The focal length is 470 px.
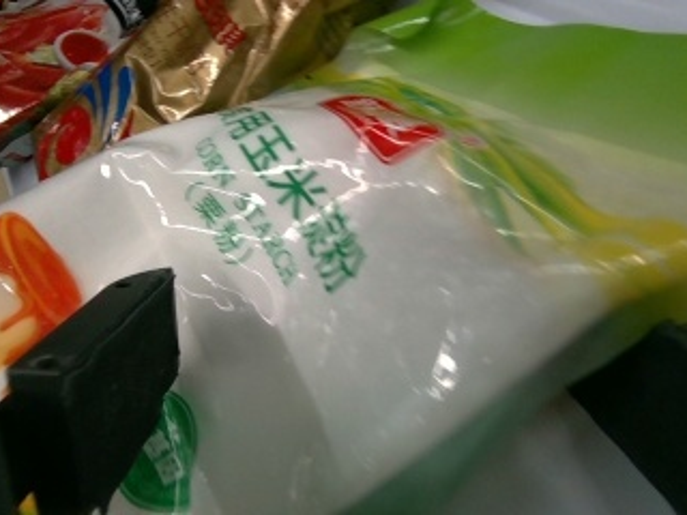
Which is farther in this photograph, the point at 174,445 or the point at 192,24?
the point at 192,24

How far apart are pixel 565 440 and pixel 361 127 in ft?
0.22

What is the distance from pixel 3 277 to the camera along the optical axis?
0.11 metres

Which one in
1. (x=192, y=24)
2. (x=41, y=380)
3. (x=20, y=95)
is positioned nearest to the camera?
(x=41, y=380)

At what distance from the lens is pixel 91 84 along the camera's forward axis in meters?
0.17

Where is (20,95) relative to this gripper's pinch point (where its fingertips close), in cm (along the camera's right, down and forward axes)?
(-14.7, -7.8, 8.6)

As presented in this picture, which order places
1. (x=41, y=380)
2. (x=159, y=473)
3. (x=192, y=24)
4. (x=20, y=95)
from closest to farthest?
1. (x=41, y=380)
2. (x=159, y=473)
3. (x=192, y=24)
4. (x=20, y=95)

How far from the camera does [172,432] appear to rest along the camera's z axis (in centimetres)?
8.3

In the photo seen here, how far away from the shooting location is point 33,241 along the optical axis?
0.11 metres

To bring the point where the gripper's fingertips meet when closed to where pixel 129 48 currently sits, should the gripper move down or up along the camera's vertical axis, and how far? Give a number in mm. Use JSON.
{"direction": "up", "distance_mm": 82}

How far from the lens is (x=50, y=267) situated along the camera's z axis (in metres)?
0.10

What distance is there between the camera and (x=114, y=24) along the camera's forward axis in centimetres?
22.0

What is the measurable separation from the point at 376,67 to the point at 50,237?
0.11m

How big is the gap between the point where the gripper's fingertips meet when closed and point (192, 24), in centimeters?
11.5

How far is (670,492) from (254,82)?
0.15 meters

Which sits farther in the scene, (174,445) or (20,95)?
(20,95)

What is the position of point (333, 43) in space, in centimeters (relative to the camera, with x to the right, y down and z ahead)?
(-0.3, -7.5, 16.2)

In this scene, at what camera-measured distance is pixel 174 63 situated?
0.522ft

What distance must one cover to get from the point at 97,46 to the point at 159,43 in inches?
2.89

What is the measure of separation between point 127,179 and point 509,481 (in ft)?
0.31

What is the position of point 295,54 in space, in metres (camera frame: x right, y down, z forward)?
(-0.016, -0.068, 0.156)

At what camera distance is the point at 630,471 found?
0.08 meters

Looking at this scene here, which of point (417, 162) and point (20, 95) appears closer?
point (417, 162)

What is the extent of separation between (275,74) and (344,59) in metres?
0.03

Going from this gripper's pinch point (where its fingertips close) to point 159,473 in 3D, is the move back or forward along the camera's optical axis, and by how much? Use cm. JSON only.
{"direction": "back", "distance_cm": 3.2}

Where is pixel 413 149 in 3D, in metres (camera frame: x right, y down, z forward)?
(0.013, -0.020, 0.086)

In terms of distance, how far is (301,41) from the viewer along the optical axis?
0.15m
